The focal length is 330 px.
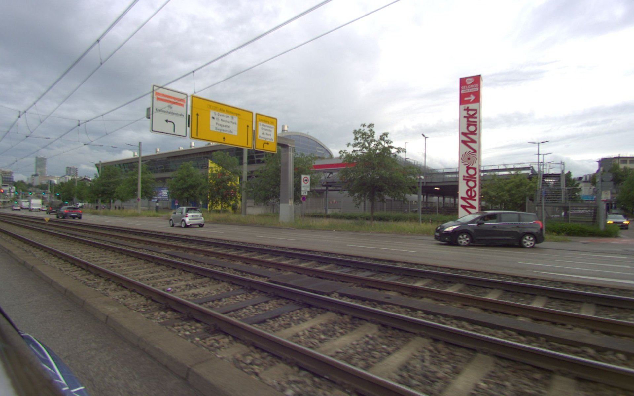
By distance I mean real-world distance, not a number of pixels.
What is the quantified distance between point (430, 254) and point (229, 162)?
108ft

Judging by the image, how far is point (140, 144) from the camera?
5200 cm

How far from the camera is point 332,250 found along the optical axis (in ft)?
37.0

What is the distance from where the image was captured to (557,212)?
28.3m

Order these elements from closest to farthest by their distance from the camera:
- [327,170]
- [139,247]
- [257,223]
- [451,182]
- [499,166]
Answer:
[139,247] → [257,223] → [499,166] → [451,182] → [327,170]

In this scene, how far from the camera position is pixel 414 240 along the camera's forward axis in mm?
18034

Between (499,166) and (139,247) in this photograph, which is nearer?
(139,247)

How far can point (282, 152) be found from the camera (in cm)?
3182

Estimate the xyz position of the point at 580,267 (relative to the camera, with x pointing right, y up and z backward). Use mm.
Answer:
(7109, -1806, -8724)

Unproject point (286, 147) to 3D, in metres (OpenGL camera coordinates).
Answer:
(-2.15, 4.08, -27.78)

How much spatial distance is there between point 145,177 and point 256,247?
52.0 m

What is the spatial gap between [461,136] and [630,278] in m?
15.1

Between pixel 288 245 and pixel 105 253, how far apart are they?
6.12 meters

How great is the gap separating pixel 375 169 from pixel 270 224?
9.68 metres

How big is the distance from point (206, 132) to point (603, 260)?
2067 centimetres

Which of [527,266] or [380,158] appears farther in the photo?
[380,158]

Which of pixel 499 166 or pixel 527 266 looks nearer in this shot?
pixel 527 266

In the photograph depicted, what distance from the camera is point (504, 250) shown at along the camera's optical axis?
12.7m

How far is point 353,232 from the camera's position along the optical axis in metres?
22.3

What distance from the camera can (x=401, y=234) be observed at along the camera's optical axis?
20914 mm

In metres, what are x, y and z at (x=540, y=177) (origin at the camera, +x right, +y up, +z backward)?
(17.04, 1.43, -24.59)

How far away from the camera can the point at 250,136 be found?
24447 mm

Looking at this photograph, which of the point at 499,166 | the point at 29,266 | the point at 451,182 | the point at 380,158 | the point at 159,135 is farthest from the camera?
the point at 451,182
